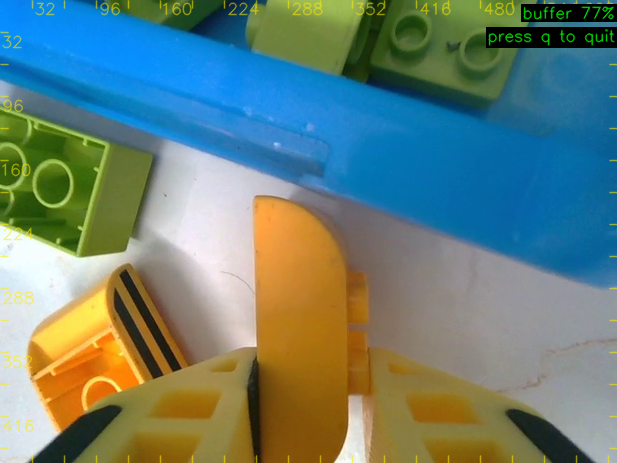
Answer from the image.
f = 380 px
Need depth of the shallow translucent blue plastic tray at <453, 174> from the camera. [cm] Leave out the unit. 4.8
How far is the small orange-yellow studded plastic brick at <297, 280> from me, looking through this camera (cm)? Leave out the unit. 7.9
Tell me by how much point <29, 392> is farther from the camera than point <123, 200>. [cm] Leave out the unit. 2.3
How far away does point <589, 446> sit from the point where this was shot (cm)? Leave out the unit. 9.6
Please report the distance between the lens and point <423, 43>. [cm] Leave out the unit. 8.5
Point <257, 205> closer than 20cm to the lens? Yes.
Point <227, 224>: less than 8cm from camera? No.
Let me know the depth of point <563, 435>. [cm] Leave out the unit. 5.7
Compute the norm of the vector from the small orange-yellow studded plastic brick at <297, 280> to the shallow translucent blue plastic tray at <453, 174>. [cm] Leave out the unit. 4.1
